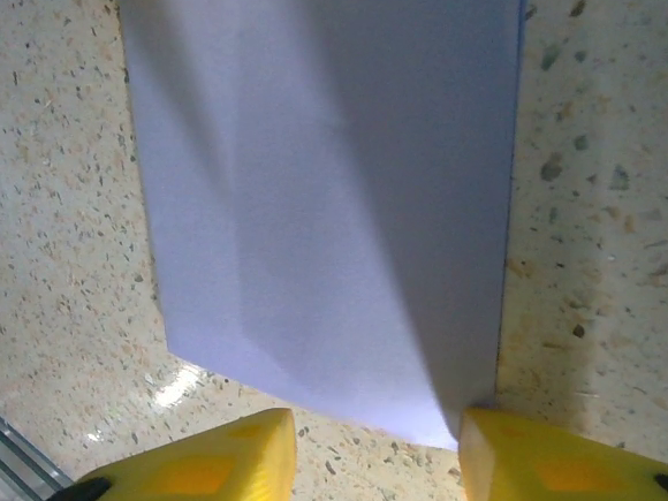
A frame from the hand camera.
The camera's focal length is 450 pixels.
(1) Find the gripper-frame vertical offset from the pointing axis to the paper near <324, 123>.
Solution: up 5.7cm
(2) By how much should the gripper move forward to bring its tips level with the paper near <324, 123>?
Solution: 2.5cm
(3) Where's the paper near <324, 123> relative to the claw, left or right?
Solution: left
